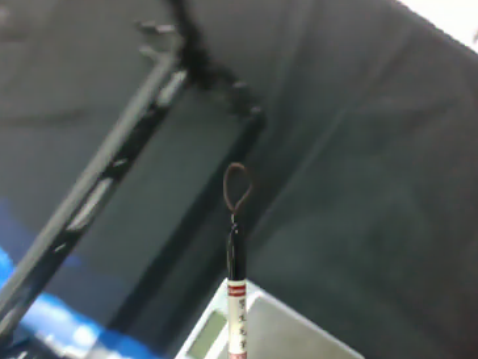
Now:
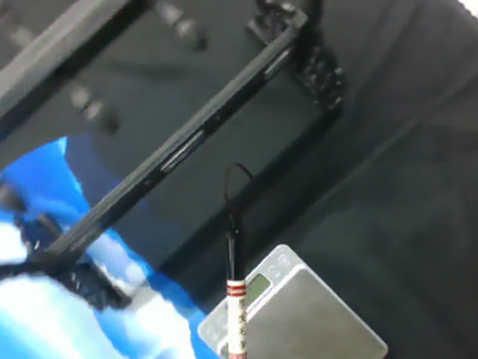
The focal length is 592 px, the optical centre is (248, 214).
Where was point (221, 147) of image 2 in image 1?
[146, 185]
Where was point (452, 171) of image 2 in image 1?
[394, 158]
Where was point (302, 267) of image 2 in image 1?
[259, 294]
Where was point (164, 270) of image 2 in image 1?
[114, 326]
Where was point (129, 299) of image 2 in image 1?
out of view
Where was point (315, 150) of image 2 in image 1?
[246, 167]
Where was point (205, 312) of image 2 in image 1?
out of view
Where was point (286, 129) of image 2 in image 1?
[211, 151]
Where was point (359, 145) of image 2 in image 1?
[290, 151]
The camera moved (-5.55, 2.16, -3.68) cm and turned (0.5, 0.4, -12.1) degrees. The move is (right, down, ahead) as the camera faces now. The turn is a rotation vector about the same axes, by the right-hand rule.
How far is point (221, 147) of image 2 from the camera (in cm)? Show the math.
Same point in image 1: (146, 185)
Lens distortion: small
With the camera's turn undone = (146, 185) rotated by (-0.5, -0.4, 12.1) degrees = (150, 169)
Parallax in x = 150 − 221 = -71 px
Pixels from centre = 150 − 248 = -98 px
Depth = (focal length × move right − pixels from centre × move ahead) ÷ parallax = (592 × (-5.55) − (-98) × (-3.68)) ÷ (-71) = (-3285.6 − 360.64) ÷ (-71) = -3646.24 ÷ (-71) = 51.4 cm
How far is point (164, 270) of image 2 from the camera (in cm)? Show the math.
Same point in image 1: (114, 326)
Lens distortion: small
With the camera's turn undone = (114, 326) rotated by (-0.5, -0.4, 12.1) degrees = (88, 300)
Parallax in x = 88 − 164 = -76 px
Pixels from centre = 88 − 248 = -160 px
Depth = (focal length × move right − pixels from centre × move ahead) ÷ parallax = (592 × (-5.55) − (-160) × (-3.68)) ÷ (-76) = (-3285.6 − 588.8) ÷ (-76) = -3874.4 ÷ (-76) = 51.0 cm
